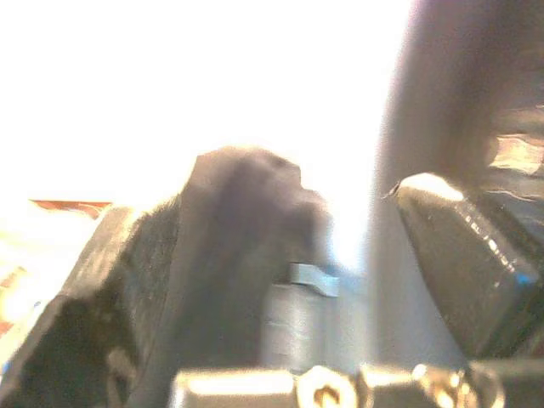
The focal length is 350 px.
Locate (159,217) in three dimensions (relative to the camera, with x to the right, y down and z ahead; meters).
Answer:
(-0.025, 0.004, 0.077)

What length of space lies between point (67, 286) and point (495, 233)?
0.077 meters

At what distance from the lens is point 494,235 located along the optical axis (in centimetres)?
6.5

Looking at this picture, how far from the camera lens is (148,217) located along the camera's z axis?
0.071 m

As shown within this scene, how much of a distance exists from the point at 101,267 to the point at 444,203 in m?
0.071

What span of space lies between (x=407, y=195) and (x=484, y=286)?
32mm

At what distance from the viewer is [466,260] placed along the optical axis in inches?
2.83

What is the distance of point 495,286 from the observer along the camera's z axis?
6.5 centimetres

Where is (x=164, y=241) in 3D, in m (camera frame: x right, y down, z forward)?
(-0.026, 0.010, 0.081)

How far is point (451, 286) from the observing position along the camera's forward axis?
78 mm

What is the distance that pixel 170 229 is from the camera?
8.5cm

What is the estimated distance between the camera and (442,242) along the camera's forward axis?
0.263ft

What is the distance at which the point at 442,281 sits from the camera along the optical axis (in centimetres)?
8.2

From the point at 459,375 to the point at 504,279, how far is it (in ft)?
0.063

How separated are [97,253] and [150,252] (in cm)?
1.2

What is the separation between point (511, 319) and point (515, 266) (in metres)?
0.011

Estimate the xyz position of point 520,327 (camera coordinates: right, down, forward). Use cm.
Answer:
(4.5, 2.3, 6.3)

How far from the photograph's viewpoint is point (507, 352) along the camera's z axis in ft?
0.218
